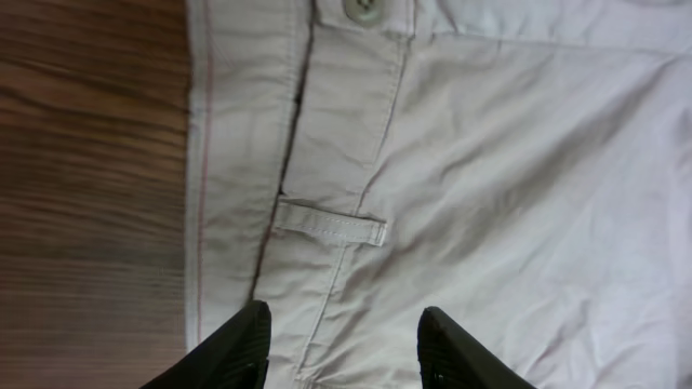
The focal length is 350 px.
Operator: Is the cloth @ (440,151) still farther away than 7 cm along the line the tool tip is pointing?
Options: Yes | No
Robot: Yes
Operator: Please state the horizontal and vertical adjustment that aligns the gripper's axis with the cloth.
Options: right 5 cm, then up 1 cm | left 5 cm, then up 1 cm
Robot: right 5 cm, then up 1 cm
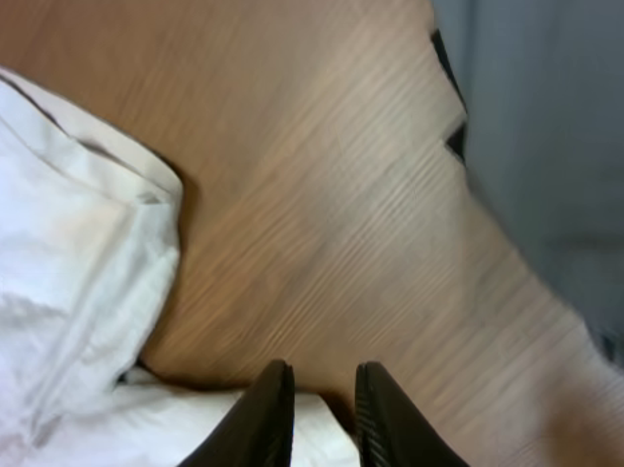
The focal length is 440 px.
Operator: Is the cloth @ (42,264) still farther away than 44 cm along the line the tool tip is pointing?
Options: No | Yes
Robot: No
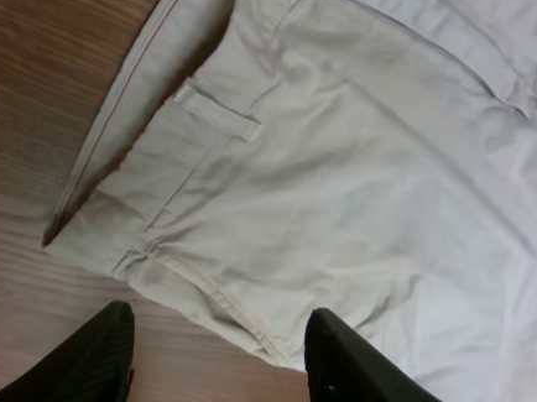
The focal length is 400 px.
Operator: Is the cloth @ (358,177) still farther away than 10 cm along the line the tool tip is pointing?
Options: No | Yes
Robot: Yes
